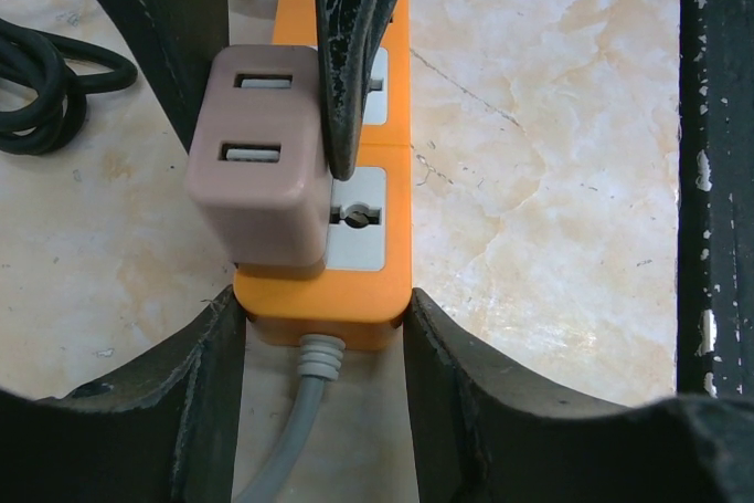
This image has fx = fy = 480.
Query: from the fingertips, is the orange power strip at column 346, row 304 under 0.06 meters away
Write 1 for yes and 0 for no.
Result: 1
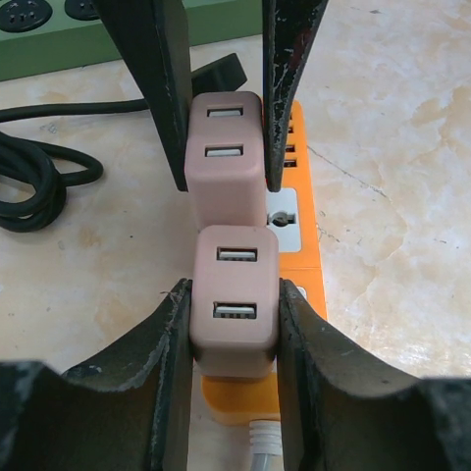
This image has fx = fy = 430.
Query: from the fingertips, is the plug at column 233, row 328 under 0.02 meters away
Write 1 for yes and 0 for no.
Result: 0
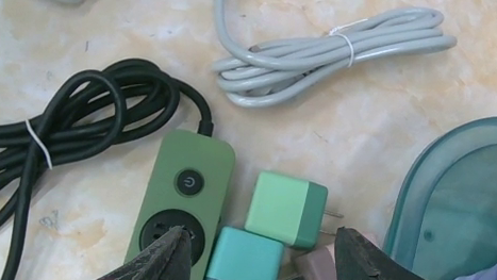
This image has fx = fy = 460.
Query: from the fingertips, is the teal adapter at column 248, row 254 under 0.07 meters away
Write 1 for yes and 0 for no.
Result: 0
